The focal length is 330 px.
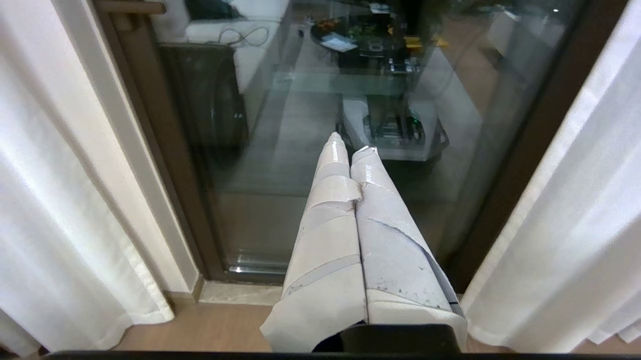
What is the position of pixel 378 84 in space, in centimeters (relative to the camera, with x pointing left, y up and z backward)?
(-12.7, 22.5, -72.4)

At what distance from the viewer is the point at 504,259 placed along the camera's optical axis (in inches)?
35.55

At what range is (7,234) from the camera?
2.153 ft

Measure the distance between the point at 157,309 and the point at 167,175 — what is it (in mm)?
528

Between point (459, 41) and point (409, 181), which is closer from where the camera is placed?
point (459, 41)

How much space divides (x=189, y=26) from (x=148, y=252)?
71.2 centimetres

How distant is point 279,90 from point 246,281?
0.863 meters

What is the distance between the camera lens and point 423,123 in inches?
30.79

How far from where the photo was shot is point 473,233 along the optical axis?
1.022 m

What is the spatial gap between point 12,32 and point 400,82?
71.2 centimetres

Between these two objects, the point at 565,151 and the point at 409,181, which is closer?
the point at 565,151

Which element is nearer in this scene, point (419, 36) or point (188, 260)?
point (419, 36)

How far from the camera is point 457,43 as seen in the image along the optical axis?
63.7 centimetres

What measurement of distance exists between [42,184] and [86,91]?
0.225 m

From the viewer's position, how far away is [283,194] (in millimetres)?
985

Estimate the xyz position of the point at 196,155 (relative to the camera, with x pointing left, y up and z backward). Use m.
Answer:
(0.345, 0.083, -0.893)

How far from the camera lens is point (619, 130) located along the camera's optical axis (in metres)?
0.604

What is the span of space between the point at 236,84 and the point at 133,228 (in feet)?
1.752

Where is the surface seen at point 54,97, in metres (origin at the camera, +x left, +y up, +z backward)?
(0.515, 0.169, -0.613)

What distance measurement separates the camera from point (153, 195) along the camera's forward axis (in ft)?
2.859

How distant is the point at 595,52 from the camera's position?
596 millimetres
